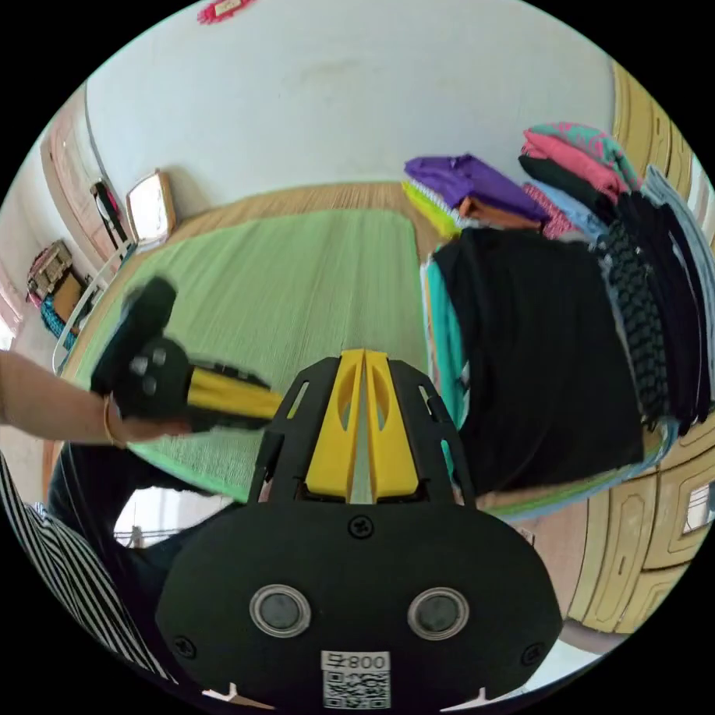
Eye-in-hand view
Checking: how far is the point at (x=316, y=460) from my camera right now? I need it in centimetres.
6.6 cm
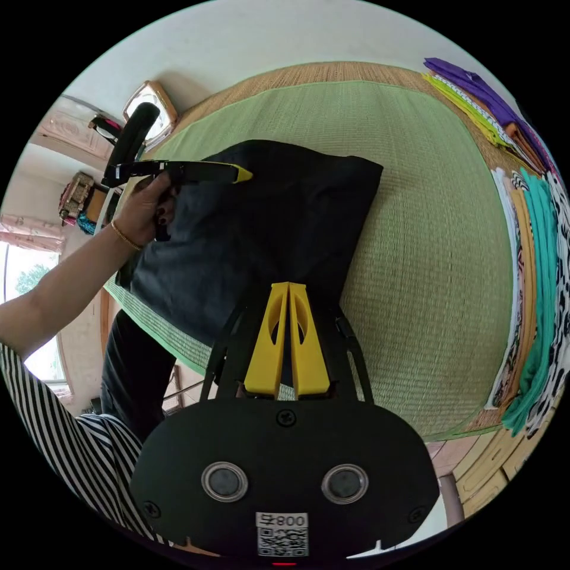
Checking: how far is the point at (x=188, y=302) from my camera right now? I need it in centimetres.
28.1 cm
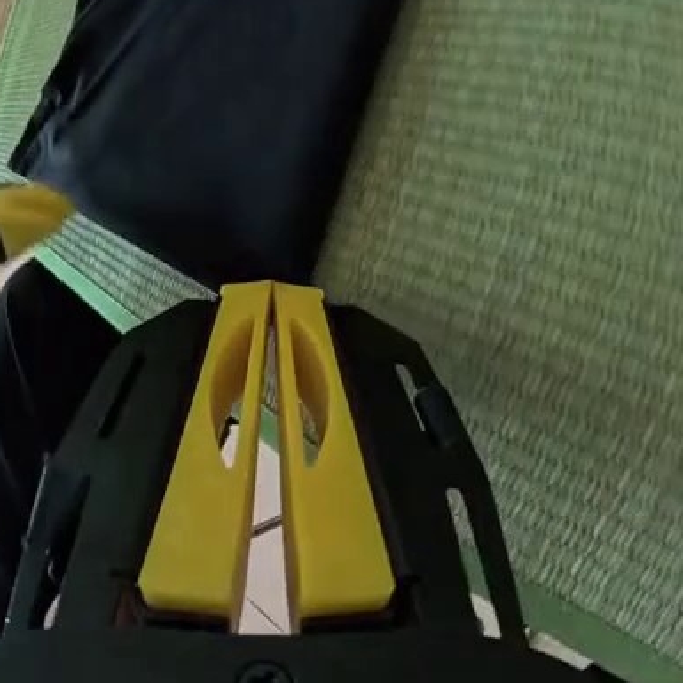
Checking: how far is the point at (x=121, y=573) from my camera right now? I need it in centimetres.
6.0 cm
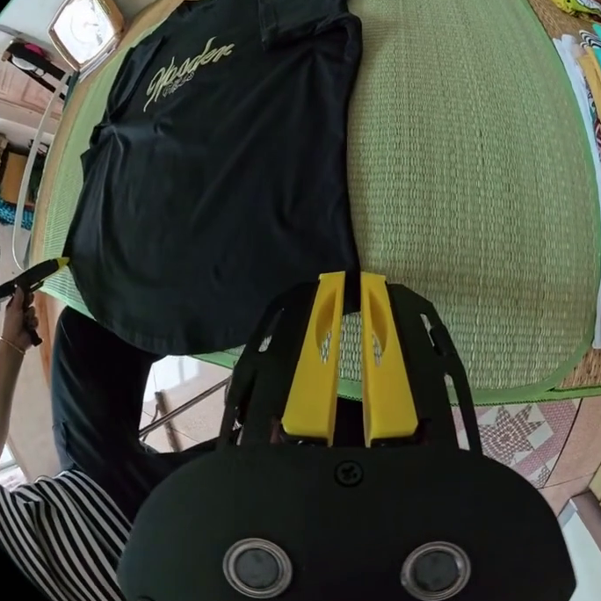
Checking: how far is the point at (x=418, y=89) from my camera right now? I need it in centimetres.
18.3 cm
